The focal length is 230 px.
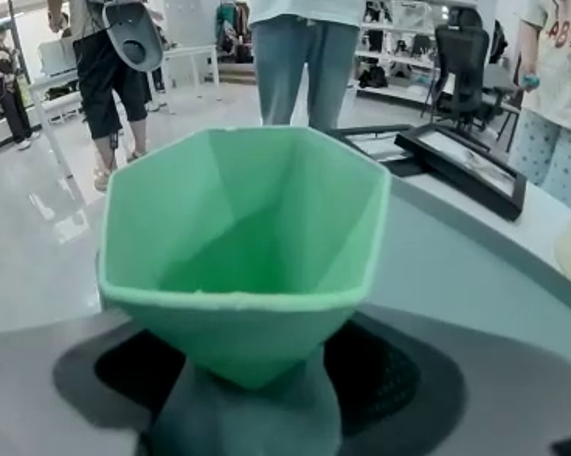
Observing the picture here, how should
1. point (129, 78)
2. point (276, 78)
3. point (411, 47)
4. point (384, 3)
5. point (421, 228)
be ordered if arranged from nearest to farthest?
point (421, 228), point (276, 78), point (129, 78), point (384, 3), point (411, 47)

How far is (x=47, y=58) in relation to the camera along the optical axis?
32.65 inches

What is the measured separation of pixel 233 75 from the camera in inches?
139.66

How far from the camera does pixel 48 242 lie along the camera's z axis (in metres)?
0.949

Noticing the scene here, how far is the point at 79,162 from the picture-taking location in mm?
1563

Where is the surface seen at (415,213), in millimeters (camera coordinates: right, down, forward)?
(112, -10, 194)

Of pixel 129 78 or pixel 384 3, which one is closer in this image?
pixel 129 78

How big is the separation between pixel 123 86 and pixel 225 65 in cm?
327.0

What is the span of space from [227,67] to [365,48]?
2439 mm

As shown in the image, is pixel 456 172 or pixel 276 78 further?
pixel 276 78

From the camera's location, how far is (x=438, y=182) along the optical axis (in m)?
0.238

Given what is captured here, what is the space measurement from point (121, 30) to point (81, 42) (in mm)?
270

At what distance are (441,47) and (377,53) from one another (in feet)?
4.826

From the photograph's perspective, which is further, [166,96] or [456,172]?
[166,96]

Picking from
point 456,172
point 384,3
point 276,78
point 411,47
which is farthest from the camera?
point 411,47

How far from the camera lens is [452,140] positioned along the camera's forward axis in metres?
0.275

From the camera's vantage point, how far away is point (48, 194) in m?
1.229

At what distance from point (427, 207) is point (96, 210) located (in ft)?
5.260

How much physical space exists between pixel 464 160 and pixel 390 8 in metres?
3.286

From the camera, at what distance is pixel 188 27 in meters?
3.094

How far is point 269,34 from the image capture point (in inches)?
21.49

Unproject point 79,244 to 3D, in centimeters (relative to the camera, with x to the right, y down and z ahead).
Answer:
(-107.4, 13.0, 97.8)

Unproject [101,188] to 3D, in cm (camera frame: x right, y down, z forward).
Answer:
(-123.9, -23.0, 128.5)
